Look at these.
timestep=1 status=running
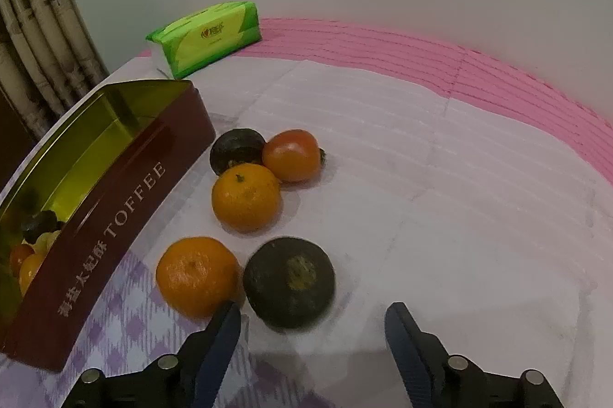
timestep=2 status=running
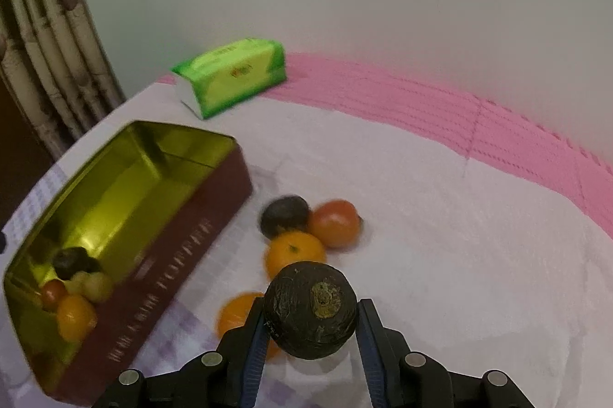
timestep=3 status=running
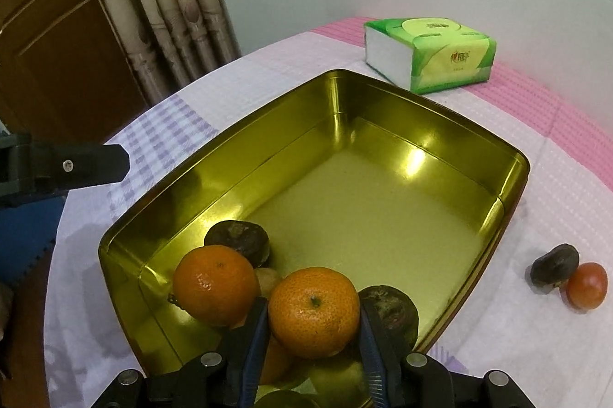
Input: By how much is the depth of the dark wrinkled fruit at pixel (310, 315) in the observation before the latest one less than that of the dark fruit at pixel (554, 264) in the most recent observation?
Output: 2.4 cm.
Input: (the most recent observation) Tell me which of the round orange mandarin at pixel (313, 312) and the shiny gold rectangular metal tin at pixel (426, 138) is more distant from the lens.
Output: The shiny gold rectangular metal tin.
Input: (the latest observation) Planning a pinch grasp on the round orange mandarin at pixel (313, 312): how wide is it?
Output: 3.6 cm.
